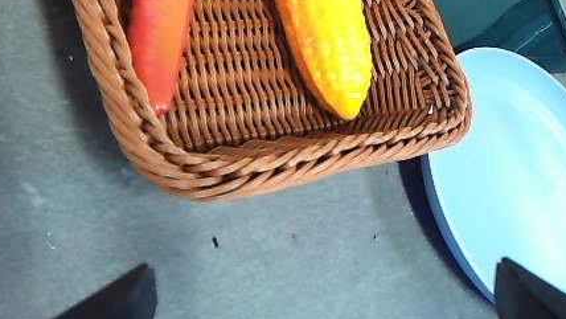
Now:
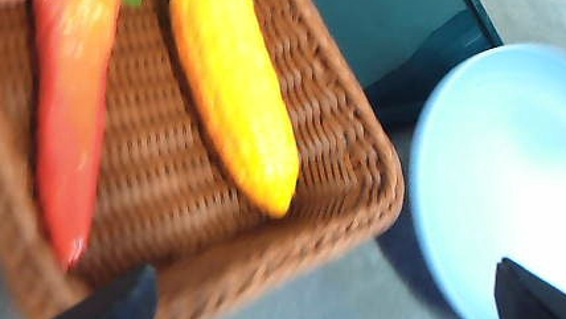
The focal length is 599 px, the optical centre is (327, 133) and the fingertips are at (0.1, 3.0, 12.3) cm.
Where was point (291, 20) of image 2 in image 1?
out of view
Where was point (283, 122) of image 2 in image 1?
[362, 31]
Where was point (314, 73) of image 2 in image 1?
out of view
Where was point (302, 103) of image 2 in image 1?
[378, 23]
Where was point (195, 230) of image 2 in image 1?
[264, 125]
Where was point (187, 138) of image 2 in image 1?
[263, 38]
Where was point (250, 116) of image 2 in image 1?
[332, 20]
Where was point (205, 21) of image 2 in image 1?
out of view
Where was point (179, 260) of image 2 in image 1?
[248, 146]
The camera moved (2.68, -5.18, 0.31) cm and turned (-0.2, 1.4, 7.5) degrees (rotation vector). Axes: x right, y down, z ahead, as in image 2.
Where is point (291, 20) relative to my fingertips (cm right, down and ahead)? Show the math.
Match in image 1: out of view, so can't triangulate
Depth by eye ≈ 35.3 cm
Right of the camera = (x - centre x) × depth / focal length = (291 - 327) × 35.3 / 599 = -2.1 cm
Down from the camera = (y - centre y) × depth / focal length = (20 - 133) × 35.3 / 599 = -6.7 cm
From the fingertips = (right, down, depth) - fingertips = (-2.1, -6.7, 35.3) - (0.1, 3.0, 12.3) = (-2.2, -9.7, 23.0) cm
Between the fingers? no
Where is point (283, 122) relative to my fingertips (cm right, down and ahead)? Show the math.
Match in image 1: (362, 31)
Lens distortion: small
Corrected for the turn = (362, 31) rotated by (0.2, -1.4, -7.5) degrees = (334, 26)
Disparity in y = 26 - 122 = -96 px
Pixels from centre = 26 - 133 = -107 px
Depth = (focal length × move down - pixels from centre × move ahead) / disparity = (599 × (-5.18) - (-107) × 0.31) / (-96) = (-3102.82 - (-33.17)) / (-96) = -3069.65 / (-96) = 32.0 cm
Right of the camera = (x - centre x) × depth / focal length = (283 - 327) × 32.0 / 599 = -2.4 cm
Down from the camera = (y - centre y) × depth / focal length = (122 - 133) × 32.0 / 599 = -0.6 cm
From the fingertips = (right, down, depth) - fingertips = (-2.4, -0.6, 32.0) - (0.1, 3.0, 12.3) = (-2.5, -3.6, 19.7) cm
Between the fingers? no
